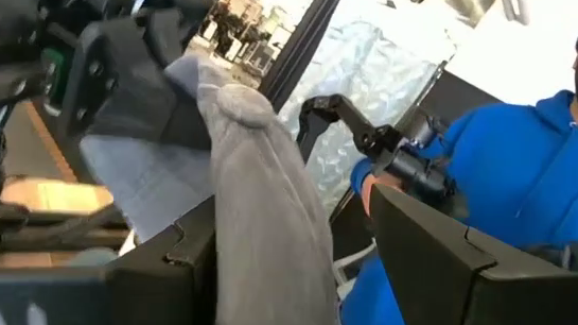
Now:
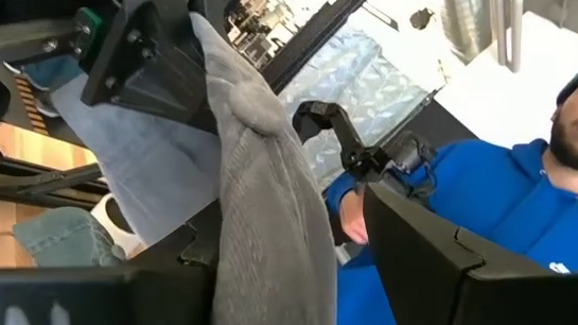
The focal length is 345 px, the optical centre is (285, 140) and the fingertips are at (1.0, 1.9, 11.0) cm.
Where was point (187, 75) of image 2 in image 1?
[149, 98]
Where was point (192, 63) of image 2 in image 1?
[152, 86]
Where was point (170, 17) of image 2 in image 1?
[126, 50]
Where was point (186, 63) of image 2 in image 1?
[146, 87]
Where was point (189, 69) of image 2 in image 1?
[150, 92]
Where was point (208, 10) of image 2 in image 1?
[164, 38]
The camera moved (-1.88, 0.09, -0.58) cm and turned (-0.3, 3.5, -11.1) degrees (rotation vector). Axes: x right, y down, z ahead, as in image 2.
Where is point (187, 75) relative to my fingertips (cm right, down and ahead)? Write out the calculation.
In image 1: (149, 98)
Lens distortion: small
With the camera's turn undone = (149, 98) rotated by (0.3, -3.5, 11.1) degrees = (135, 67)
Parallax in x = 135 - 187 = -52 px
Pixels from centre = 135 - 285 = -150 px
Depth = (focal length · move right - pixels from centre · move ahead) / parallax = (345 · (-1.88) - (-150) · (-0.58)) / (-52) = (-648.6 - 87) / (-52) = -735.6 / (-52) = 14.1 cm
Right of the camera = (x - centre x) · depth / focal length = (187 - 285) · 14.1 / 345 = -4.0 cm
Down from the camera = (y - centre y) · depth / focal length = (75 - 140) · 14.1 / 345 = -2.7 cm
Offset = (right, down, depth) - fingertips = (-4.0, -2.7, 14.1) - (1.0, 1.9, 11.0) = (-5.0, -4.6, 3.1) cm
Is that point where the fingertips would close? no
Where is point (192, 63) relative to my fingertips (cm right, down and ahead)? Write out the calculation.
In image 1: (152, 86)
Lens distortion: small
With the camera's turn undone = (152, 86) rotated by (0.3, -3.5, 11.1) degrees = (141, 55)
Parallax in x = 141 - 192 = -51 px
Pixels from centre = 141 - 285 = -144 px
Depth = (focal length · move right - pixels from centre · move ahead) / parallax = (345 · (-1.88) - (-144) · (-0.58)) / (-51) = (-648.6 - 83.52) / (-51) = -732.12 / (-51) = 14.4 cm
Right of the camera = (x - centre x) · depth / focal length = (192 - 285) · 14.4 / 345 = -3.9 cm
Down from the camera = (y - centre y) · depth / focal length = (63 - 140) · 14.4 / 345 = -3.2 cm
Offset = (right, down, depth) - fingertips = (-3.9, -3.2, 14.4) - (1.0, 1.9, 11.0) = (-4.9, -5.1, 3.4) cm
Is that point where the fingertips would close? no
